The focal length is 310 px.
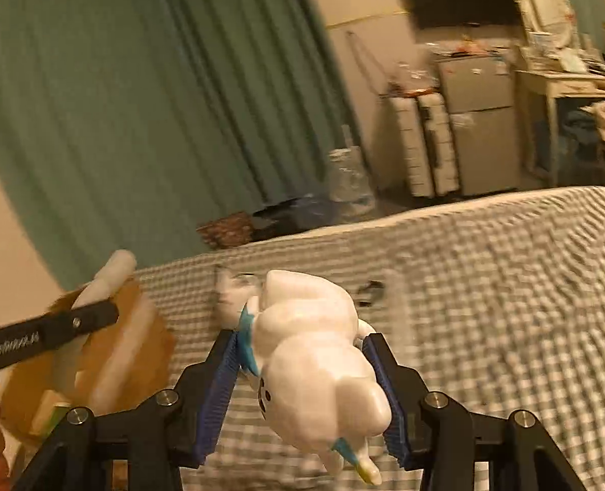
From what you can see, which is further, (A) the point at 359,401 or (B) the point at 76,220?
(B) the point at 76,220

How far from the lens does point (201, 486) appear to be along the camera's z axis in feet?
0.822

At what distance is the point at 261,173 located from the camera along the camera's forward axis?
86.76 inches

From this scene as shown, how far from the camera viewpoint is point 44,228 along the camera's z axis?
790mm

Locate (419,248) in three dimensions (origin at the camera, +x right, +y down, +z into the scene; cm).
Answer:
(17.0, 0.4, 43.3)

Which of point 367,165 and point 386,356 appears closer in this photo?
point 386,356

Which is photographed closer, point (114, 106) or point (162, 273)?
point (162, 273)

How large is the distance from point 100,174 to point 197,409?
1281 millimetres

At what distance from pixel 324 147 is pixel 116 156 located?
52.72 inches

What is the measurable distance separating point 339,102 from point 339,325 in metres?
2.013

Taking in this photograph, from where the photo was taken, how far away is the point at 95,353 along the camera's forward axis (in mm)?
284

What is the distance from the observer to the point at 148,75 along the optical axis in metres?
1.385

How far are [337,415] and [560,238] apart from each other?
1.491ft

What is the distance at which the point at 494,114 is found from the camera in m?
1.320

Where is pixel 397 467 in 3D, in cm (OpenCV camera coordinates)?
(8.6, 20.1, 22.2)

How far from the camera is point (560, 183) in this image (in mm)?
1329

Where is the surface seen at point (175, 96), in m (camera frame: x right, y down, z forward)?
(-0.763, -0.911, 1.630)

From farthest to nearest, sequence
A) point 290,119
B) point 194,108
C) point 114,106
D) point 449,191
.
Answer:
point 290,119 > point 194,108 > point 449,191 > point 114,106

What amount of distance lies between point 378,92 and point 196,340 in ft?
5.912

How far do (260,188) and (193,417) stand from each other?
226.6cm

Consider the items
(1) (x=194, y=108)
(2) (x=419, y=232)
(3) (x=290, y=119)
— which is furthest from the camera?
(3) (x=290, y=119)

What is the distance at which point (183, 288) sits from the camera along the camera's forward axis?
579mm

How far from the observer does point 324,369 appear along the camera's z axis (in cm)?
8.1
